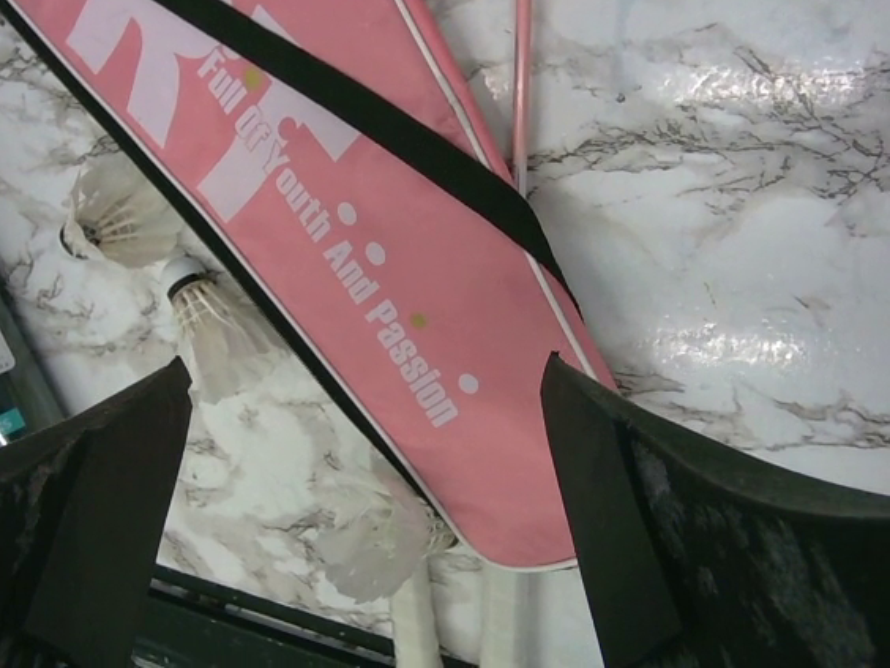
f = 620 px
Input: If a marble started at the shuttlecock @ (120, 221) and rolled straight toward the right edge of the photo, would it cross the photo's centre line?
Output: yes
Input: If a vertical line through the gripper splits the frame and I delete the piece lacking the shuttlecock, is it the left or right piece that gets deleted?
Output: right
